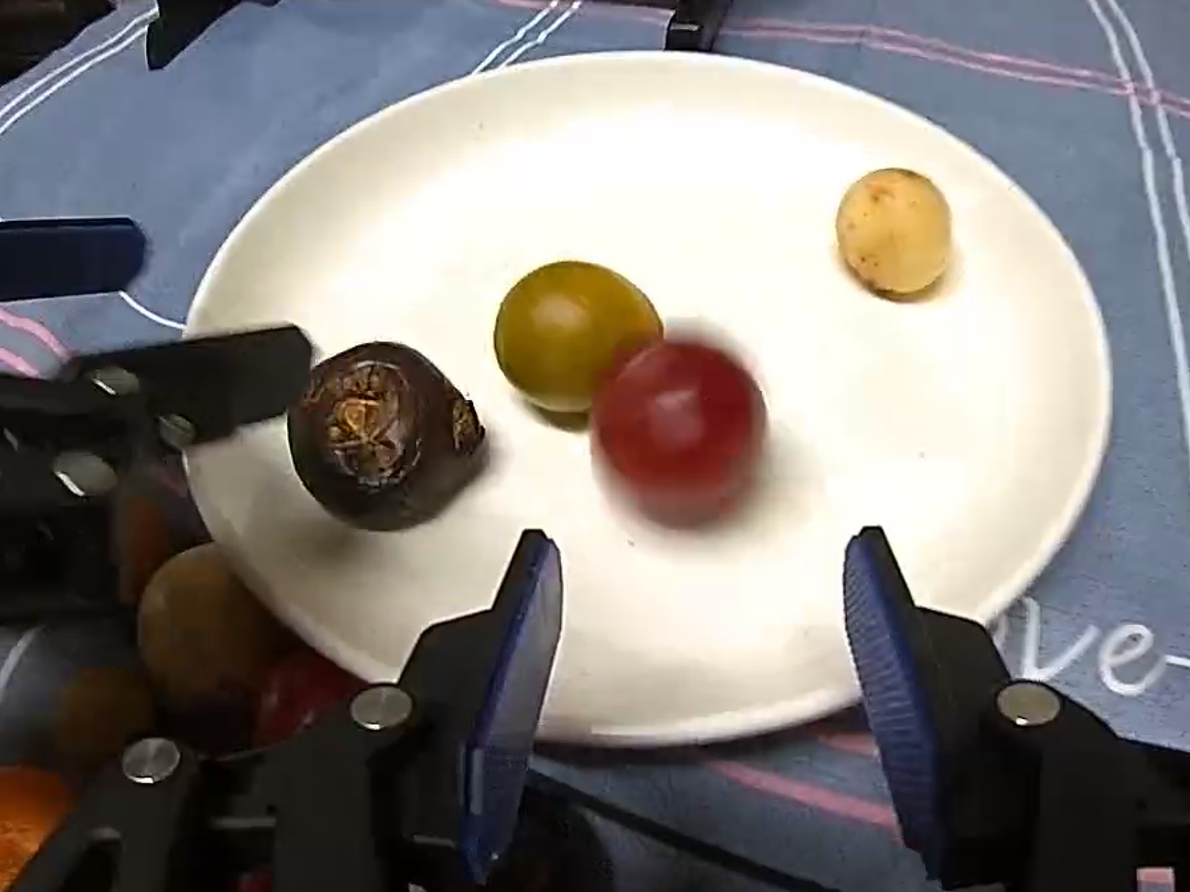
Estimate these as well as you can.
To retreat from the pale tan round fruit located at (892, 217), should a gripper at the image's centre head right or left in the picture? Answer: left
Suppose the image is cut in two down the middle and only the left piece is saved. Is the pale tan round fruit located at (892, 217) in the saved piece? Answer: no
